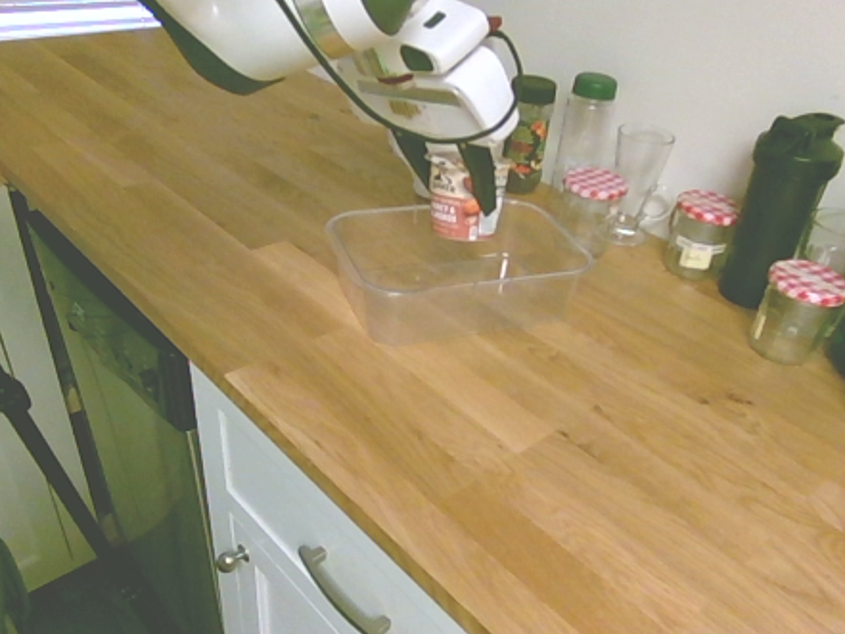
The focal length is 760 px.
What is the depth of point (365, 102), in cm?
74.3
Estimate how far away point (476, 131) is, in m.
0.657
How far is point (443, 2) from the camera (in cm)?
62.3
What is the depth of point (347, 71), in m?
0.723
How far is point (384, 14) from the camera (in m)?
0.519
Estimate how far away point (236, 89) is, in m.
0.577
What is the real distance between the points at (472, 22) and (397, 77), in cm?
8.5
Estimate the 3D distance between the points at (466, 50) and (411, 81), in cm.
7.1
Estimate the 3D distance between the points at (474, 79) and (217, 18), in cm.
20.3
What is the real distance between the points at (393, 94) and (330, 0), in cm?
19.6
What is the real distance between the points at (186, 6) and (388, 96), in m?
0.235
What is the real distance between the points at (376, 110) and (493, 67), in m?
0.157
